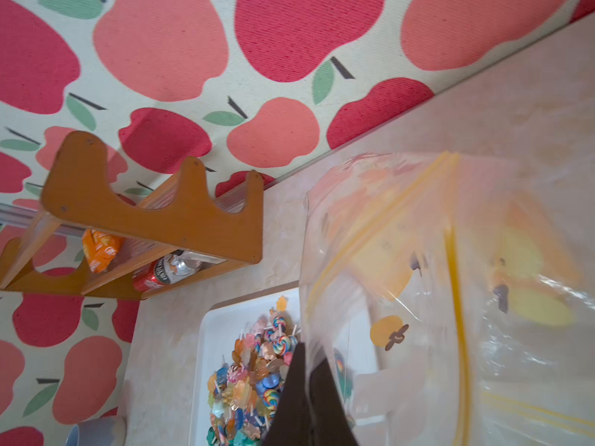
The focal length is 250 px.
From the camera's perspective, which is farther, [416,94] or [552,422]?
[416,94]

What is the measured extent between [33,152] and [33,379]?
0.51m

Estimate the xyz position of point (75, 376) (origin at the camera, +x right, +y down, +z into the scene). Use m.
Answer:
(-0.580, 0.375, 0.685)

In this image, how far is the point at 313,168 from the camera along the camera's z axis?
47.0 cm

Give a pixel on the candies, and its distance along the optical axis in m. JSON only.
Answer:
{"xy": [252, 378], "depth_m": 0.375}

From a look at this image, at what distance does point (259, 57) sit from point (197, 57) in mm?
82

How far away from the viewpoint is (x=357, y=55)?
0.33 meters

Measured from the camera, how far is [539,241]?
233 millimetres

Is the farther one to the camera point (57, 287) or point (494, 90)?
point (57, 287)

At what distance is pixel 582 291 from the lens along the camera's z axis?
20.9 cm

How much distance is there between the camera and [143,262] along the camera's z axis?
449mm

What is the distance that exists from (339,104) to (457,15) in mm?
173

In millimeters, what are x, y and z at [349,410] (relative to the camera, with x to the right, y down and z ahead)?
(54, 180, 261)

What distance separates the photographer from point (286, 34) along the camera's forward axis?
306 mm

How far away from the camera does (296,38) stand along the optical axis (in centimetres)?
31.1

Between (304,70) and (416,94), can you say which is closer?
(304,70)

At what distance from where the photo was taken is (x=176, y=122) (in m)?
0.42

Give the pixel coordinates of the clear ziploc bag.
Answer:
(449, 289)

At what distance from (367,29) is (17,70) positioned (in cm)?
47.1
